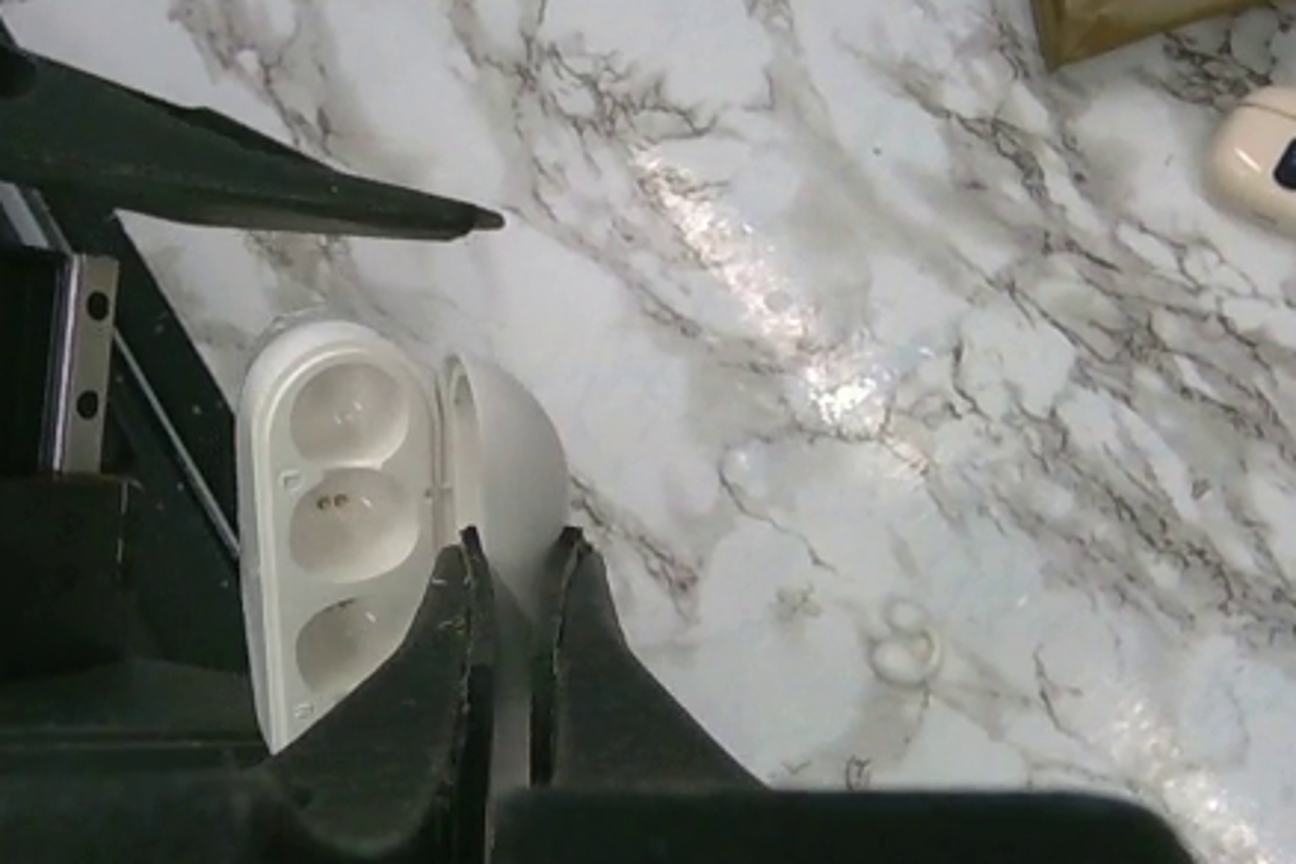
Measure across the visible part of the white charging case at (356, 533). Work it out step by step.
True size ~ 4.2 cm
Edge pixels: (240, 537), (559, 527)
Size in pixels = sqrt((559 - 240)**2 + (537 - 527)**2) = 319 px
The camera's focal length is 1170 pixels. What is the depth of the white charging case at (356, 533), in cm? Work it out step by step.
Depth = focal length * true size / size in pixels = 1170 * 4.2 / 319 = 15.4 cm
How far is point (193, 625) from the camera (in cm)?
47.5
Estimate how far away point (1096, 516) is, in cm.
39.6
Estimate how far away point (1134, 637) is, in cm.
38.6
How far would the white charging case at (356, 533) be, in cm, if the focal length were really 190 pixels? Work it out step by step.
Depth = focal length * true size / size in pixels = 190 * 4.2 / 319 = 2.5 cm
